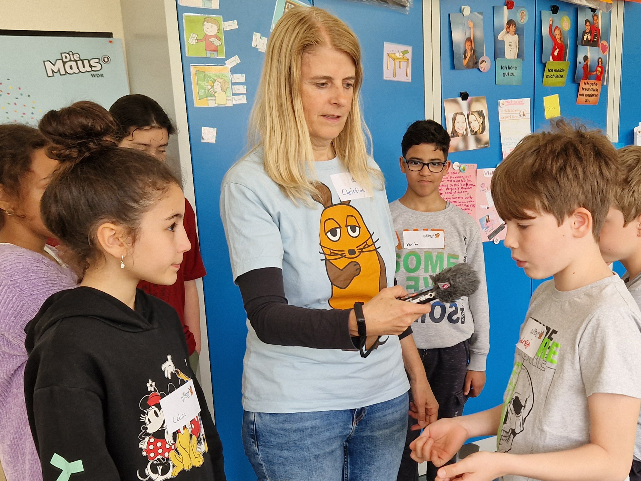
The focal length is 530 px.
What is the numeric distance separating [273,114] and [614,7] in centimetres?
249

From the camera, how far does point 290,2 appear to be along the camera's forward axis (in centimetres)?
205

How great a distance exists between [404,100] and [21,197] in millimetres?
1637

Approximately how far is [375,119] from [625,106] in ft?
5.22

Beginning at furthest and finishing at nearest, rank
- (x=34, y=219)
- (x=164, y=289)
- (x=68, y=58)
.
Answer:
(x=68, y=58)
(x=164, y=289)
(x=34, y=219)

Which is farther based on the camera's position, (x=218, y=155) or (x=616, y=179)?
(x=218, y=155)

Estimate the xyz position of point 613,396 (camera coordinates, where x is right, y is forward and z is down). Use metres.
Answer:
(0.48, 0.85, 0.25)

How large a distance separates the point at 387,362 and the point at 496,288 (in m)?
1.62

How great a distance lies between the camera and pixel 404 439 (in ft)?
4.04

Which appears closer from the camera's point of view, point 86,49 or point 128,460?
point 128,460

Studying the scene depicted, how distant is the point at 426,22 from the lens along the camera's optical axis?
2.31 meters

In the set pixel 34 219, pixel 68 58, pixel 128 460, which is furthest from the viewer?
pixel 68 58

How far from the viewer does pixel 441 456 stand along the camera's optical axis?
109cm

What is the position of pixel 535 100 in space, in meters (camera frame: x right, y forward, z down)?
(1.08, 2.63, -0.70)

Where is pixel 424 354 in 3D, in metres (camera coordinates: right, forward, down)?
(0.37, 1.87, 0.40)

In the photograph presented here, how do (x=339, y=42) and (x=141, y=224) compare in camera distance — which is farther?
(x=339, y=42)

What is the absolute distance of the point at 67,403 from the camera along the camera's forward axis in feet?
2.58

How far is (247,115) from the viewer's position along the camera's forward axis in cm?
202

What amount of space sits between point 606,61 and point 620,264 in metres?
1.12

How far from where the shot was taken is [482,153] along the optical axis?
2540 mm

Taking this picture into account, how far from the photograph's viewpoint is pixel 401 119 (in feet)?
7.62

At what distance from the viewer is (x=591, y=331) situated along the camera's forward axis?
0.90 meters

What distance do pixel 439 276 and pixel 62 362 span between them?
70 cm
